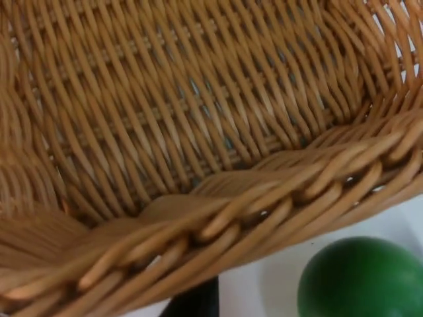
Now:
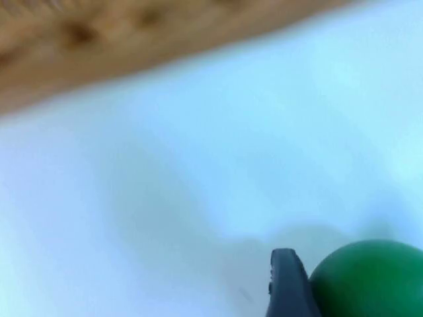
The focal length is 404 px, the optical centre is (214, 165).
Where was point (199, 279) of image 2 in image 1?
out of view
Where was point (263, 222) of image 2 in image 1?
out of view
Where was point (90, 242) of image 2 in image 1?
out of view
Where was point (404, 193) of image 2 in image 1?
out of view
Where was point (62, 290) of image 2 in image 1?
out of view
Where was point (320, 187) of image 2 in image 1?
out of view
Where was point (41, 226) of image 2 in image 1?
out of view
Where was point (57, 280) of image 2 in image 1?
out of view
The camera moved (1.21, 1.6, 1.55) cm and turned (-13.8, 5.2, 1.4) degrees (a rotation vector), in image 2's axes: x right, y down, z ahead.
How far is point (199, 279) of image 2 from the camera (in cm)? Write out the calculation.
Match in image 1: out of view, so can't triangulate
Depth by eye ≈ 13.5 cm
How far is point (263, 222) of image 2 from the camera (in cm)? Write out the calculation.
Match in image 1: out of view, so can't triangulate
Depth by eye ≈ 14.0 cm
